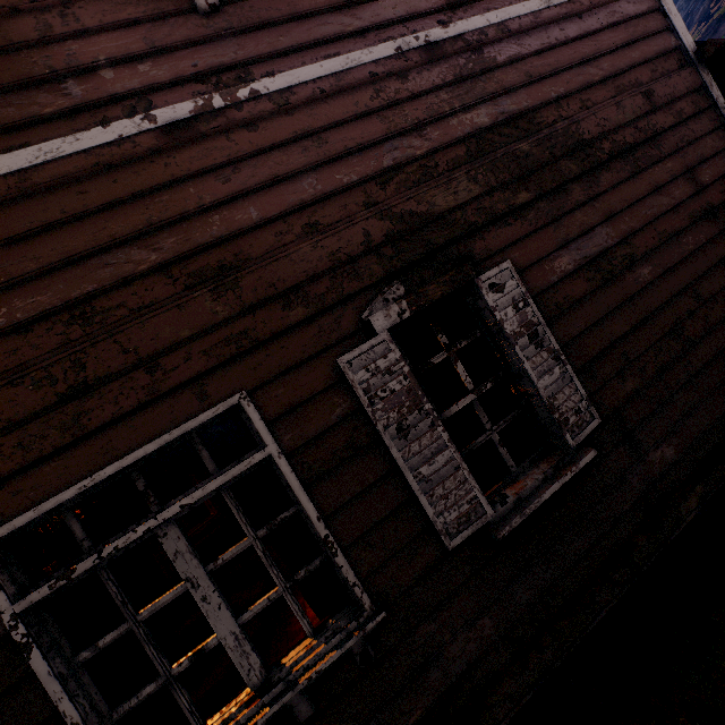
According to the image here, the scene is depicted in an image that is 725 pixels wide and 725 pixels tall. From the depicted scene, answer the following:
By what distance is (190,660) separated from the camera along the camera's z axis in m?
1.89

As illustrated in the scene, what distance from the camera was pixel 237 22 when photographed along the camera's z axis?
93.3 inches

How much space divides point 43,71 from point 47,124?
30 centimetres

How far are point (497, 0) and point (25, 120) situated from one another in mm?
3568

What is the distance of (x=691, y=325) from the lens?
312 centimetres

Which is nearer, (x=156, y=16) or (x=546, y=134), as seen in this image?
(x=156, y=16)

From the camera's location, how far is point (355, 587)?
2070 millimetres

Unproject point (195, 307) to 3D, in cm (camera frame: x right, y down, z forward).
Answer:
(-95, -31, 207)

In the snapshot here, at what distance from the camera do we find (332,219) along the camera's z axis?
238cm

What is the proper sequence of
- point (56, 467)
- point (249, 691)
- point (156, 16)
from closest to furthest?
point (56, 467) < point (249, 691) < point (156, 16)

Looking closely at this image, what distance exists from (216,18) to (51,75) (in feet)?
3.46

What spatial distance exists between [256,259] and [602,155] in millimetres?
3043

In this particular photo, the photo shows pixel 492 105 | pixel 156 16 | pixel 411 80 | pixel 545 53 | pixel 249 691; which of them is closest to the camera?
pixel 249 691

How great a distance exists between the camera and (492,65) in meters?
2.89

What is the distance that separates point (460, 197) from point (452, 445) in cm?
177

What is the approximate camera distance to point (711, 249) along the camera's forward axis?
3311mm

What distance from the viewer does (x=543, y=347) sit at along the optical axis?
2.62 metres

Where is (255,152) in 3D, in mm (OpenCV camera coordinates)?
(-675, -1325, 2285)

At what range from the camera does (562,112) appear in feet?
10.0

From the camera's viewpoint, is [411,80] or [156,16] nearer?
[156,16]

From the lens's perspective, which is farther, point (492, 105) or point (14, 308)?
point (492, 105)

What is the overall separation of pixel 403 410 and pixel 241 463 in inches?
39.2

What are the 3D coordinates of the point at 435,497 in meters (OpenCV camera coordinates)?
(0.46, 0.84, 2.26)
